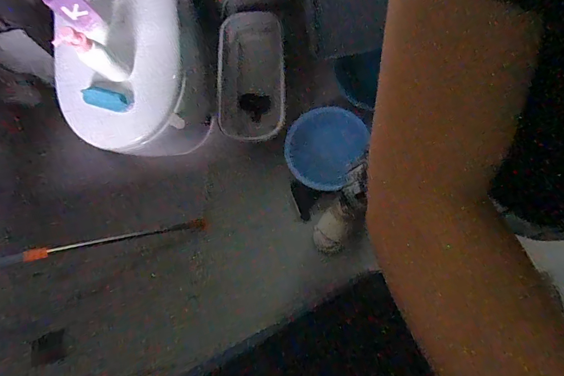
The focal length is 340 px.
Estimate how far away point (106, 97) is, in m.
0.970
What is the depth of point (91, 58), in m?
0.903
